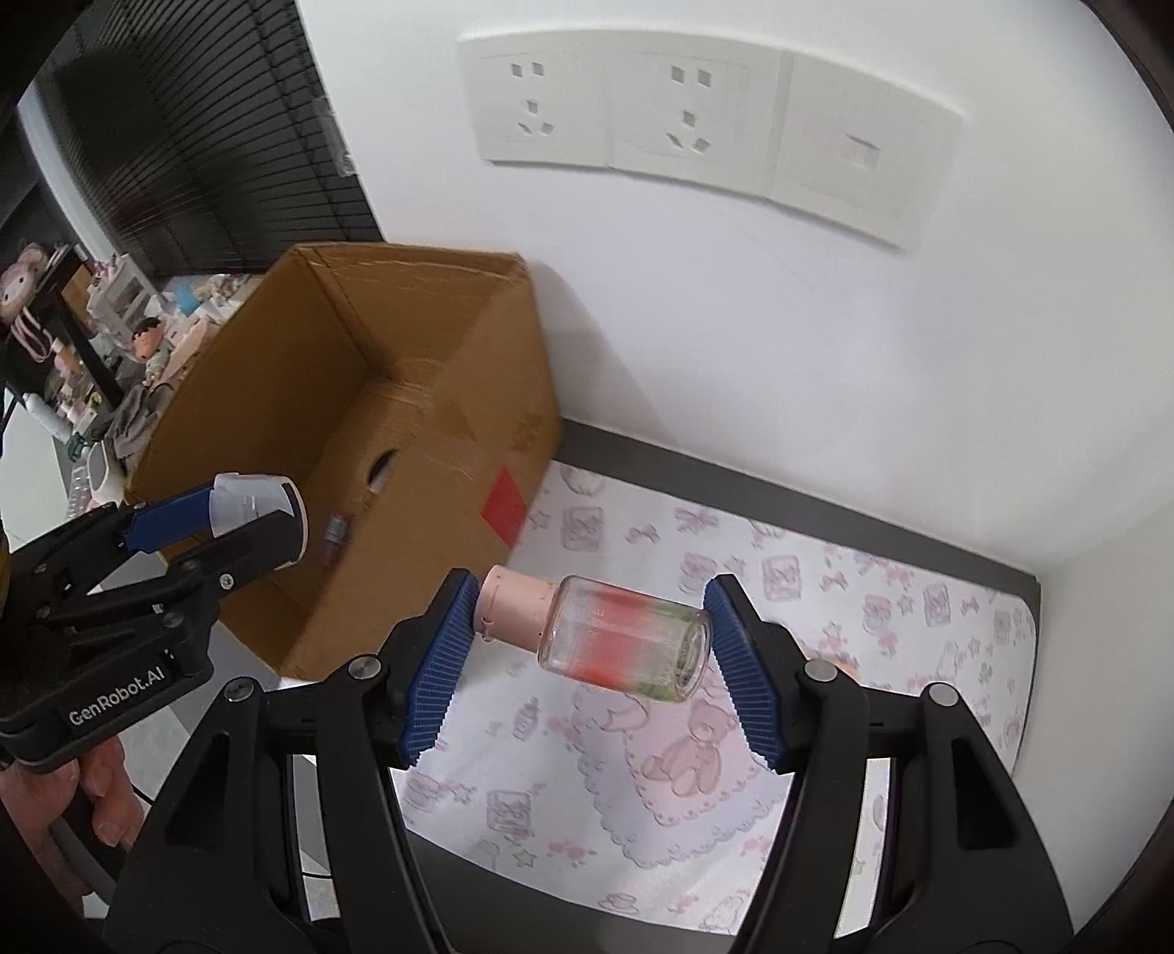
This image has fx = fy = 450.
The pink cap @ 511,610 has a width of 1.8 centimetres.
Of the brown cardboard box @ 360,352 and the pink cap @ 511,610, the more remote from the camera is the brown cardboard box.
